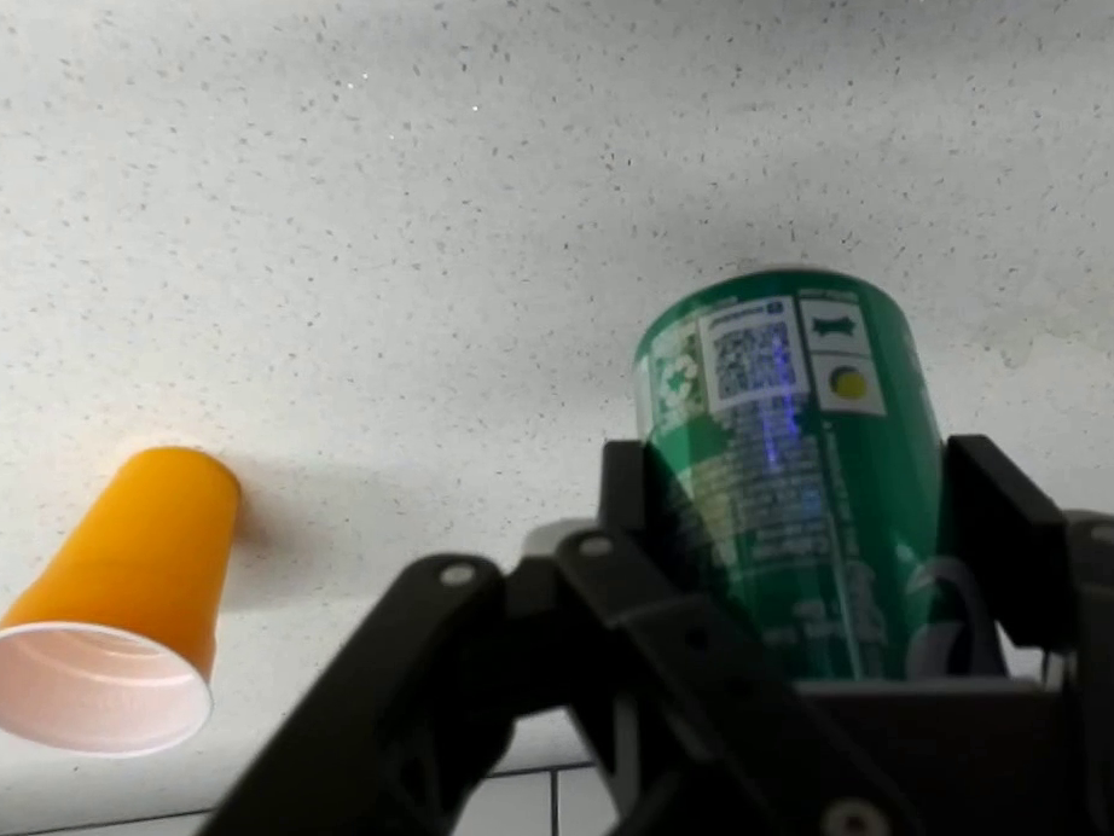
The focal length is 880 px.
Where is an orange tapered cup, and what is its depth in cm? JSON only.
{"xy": [137, 546], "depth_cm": 37.0}
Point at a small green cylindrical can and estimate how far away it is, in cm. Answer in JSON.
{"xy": [784, 364], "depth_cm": 15.1}
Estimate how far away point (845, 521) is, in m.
0.135
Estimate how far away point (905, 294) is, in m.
0.412
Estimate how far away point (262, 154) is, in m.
0.345
